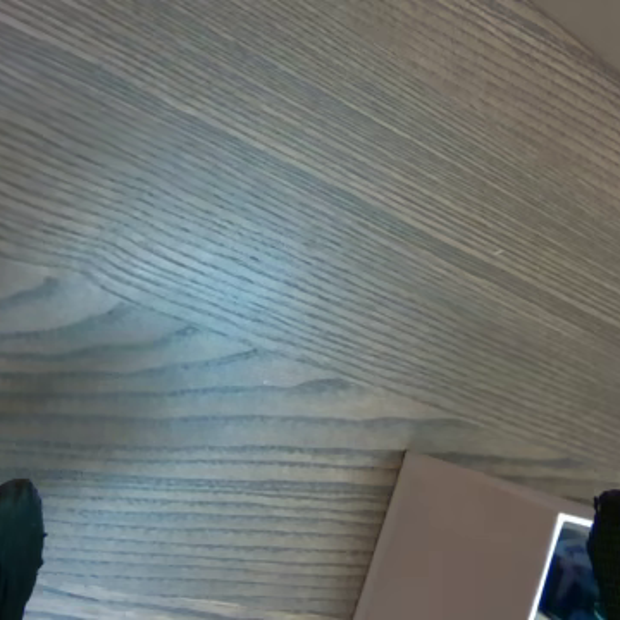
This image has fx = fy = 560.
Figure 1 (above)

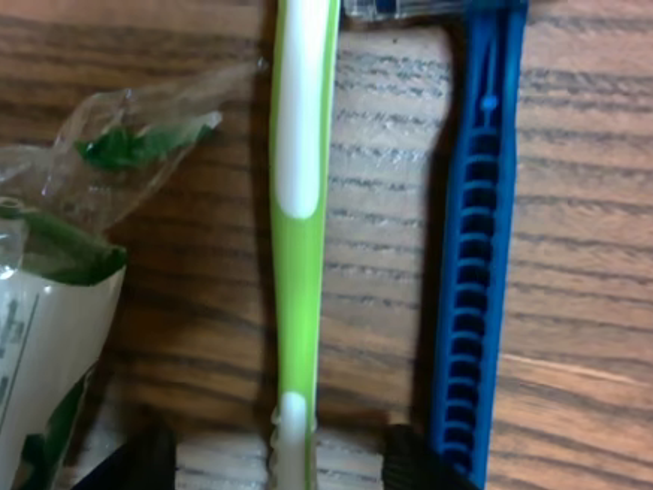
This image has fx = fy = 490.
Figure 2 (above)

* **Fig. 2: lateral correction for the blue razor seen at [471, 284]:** 3.4 cm to the right
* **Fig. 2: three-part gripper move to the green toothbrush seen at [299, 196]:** 0.4 cm to the right, 4.9 cm up, 0.4 cm forward
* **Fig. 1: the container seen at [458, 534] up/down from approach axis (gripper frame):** 12.5 cm down
